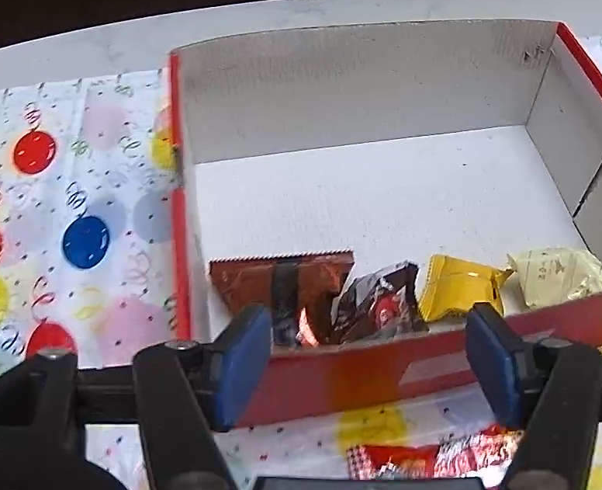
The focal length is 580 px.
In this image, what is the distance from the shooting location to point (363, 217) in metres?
0.41

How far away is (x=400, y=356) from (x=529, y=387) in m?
0.16

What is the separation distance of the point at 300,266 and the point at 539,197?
0.20 metres

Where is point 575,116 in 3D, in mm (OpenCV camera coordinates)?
(197, -90, 379)

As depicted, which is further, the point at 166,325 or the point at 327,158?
the point at 327,158

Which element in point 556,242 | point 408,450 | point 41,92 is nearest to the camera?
point 408,450

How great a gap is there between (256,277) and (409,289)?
0.09 metres

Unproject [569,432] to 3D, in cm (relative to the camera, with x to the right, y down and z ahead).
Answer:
(3.6, 2.7, 7.1)

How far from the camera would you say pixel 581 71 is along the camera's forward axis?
1.170ft

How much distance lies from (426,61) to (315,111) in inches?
3.48

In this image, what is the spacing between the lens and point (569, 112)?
38.7cm

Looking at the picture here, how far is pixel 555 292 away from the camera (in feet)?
1.11

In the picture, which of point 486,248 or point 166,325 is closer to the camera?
point 166,325

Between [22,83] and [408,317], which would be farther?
[22,83]

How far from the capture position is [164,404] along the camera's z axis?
0.280 feet

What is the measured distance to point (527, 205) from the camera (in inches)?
16.36

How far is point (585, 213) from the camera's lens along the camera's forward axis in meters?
0.39

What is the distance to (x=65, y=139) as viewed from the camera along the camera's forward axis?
0.45 meters

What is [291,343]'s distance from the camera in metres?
0.30

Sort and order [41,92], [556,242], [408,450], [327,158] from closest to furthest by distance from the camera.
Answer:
1. [408,450]
2. [556,242]
3. [327,158]
4. [41,92]

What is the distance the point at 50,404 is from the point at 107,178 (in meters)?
0.37

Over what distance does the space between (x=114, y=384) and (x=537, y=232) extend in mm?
370

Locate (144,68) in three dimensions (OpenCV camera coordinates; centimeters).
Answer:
(-14.6, -15.7, 50.3)
